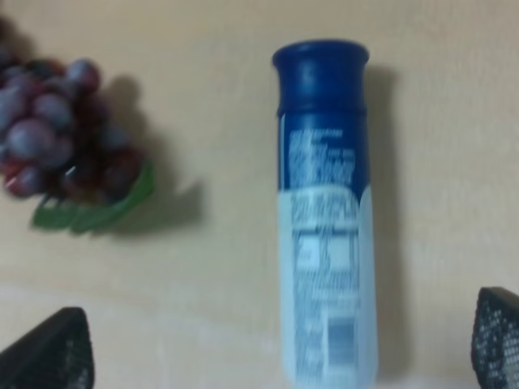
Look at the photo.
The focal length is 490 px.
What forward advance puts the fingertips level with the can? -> 4.5 inches.
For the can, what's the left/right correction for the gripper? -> Right 1.2 inches.
